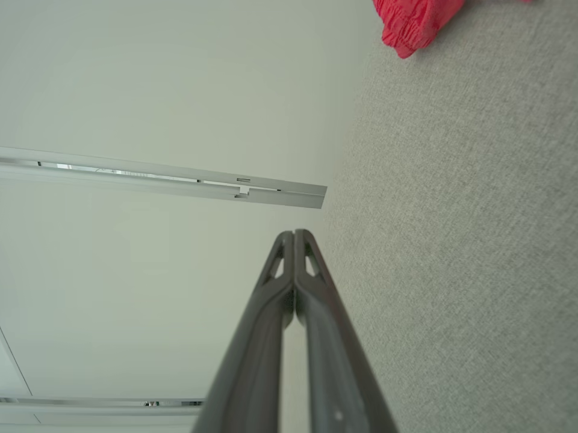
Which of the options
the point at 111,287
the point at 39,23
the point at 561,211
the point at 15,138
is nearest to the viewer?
the point at 561,211

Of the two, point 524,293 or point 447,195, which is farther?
point 447,195

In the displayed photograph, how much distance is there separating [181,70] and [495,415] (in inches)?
29.22

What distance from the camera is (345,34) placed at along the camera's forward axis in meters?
0.65

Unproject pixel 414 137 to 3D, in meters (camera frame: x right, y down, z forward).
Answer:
(0.098, -0.062, 0.234)

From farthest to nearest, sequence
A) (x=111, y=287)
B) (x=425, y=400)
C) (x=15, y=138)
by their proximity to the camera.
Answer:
(x=111, y=287)
(x=15, y=138)
(x=425, y=400)

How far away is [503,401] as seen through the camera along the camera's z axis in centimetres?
14.3

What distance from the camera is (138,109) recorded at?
2.229ft

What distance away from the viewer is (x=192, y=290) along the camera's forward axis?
0.96 m

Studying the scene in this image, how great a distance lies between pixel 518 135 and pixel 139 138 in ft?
2.48

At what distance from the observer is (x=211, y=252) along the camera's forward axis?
89.5 centimetres

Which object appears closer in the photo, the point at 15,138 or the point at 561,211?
the point at 561,211

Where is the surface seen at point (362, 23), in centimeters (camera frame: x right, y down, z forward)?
(15.9, -42.0, 64.0)

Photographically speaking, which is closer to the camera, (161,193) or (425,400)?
(425,400)

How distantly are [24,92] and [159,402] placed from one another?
122.7cm

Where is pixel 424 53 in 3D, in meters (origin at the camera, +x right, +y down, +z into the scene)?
(0.108, -0.130, 0.235)

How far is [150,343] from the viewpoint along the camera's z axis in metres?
1.05

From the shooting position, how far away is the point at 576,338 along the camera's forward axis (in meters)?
0.12

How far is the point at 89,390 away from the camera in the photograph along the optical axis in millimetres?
1134

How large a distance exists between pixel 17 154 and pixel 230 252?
59.1cm

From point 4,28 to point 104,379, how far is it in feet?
3.83

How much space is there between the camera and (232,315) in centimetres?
102.6

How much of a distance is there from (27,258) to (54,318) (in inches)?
9.53
